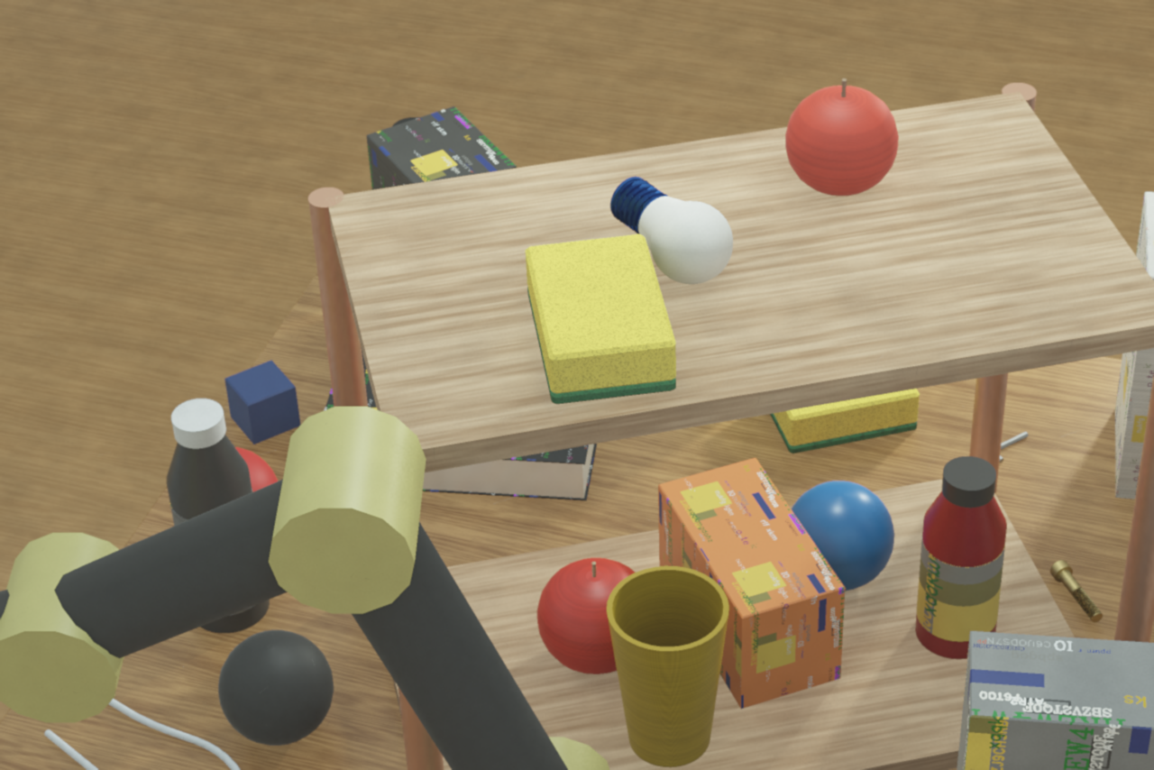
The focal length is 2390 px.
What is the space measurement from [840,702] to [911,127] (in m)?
0.334

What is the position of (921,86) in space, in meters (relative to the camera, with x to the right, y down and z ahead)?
(0.500, -0.433, 3.465)

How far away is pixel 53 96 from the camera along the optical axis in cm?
352.5

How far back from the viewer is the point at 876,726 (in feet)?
4.503

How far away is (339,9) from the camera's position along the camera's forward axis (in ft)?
12.130

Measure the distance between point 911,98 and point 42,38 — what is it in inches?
52.05

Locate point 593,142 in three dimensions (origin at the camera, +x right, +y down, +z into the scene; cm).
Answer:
(2.4, -34.3, 337.8)

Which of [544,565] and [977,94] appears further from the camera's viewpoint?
[977,94]

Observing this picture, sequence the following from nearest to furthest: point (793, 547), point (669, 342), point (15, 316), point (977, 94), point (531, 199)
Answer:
point (669, 342), point (531, 199), point (793, 547), point (15, 316), point (977, 94)

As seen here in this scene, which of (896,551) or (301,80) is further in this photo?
(301,80)

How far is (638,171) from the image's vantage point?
131.3 centimetres

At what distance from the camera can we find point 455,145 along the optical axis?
1.620m

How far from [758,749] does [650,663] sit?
111 mm

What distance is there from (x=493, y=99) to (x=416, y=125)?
1.850 meters

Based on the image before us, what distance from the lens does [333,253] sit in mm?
1316

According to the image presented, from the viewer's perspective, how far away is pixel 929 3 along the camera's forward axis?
3.651 m

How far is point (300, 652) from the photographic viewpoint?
136.8 centimetres
